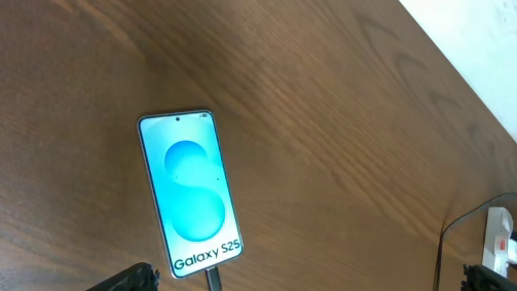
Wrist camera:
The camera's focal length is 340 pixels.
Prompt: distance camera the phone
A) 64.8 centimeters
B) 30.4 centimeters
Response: B)

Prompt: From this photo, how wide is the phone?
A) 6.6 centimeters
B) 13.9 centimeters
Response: A)

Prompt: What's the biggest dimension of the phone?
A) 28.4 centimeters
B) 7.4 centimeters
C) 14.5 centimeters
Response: C)

